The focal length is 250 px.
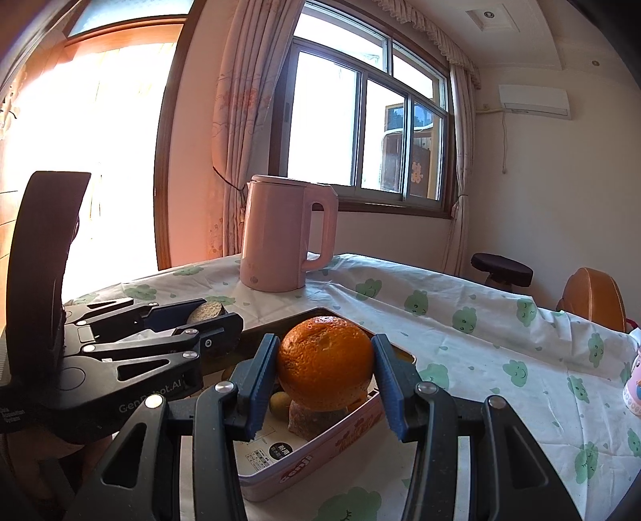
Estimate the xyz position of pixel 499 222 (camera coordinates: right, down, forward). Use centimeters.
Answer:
(175.1, -53.2, 194.3)

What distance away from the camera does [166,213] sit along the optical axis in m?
0.901

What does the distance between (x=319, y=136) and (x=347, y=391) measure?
1.475 metres

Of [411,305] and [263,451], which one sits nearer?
[263,451]

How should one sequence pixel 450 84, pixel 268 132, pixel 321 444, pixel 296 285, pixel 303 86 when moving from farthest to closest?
1. pixel 450 84
2. pixel 303 86
3. pixel 268 132
4. pixel 296 285
5. pixel 321 444

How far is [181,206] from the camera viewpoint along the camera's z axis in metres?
0.926

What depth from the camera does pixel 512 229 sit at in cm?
184.4

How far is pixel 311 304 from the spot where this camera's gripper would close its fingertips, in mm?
295

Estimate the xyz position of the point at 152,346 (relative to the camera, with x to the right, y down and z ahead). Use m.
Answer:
(-0.085, 0.035, 0.097)

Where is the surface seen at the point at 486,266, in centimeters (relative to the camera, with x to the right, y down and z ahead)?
(132.7, -7.7, 168.5)

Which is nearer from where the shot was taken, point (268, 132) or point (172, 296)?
point (172, 296)

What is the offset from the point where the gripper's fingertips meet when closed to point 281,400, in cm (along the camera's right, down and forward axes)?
(-3.7, 7.1, 6.3)

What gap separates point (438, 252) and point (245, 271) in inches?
83.46

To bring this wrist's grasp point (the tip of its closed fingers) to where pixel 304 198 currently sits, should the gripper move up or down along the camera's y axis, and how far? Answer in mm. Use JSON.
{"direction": "up", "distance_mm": 178}

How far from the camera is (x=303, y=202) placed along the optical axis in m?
0.434

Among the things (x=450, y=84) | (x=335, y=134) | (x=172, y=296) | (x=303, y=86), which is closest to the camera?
(x=172, y=296)

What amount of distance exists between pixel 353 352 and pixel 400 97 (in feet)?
6.971

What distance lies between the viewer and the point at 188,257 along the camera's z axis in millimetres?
1018

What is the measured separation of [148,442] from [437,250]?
2.409 metres

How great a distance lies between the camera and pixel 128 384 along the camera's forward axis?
0.065 meters

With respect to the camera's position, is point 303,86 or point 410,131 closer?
point 303,86

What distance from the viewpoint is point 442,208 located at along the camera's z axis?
210.4 cm

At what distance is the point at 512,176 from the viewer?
173.6 centimetres

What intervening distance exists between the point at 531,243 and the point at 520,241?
11.6cm

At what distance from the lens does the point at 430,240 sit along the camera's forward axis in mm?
2034

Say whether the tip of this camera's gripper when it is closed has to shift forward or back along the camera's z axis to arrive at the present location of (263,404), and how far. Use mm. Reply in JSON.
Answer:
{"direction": "back", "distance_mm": 48}

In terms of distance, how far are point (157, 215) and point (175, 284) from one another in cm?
70.9
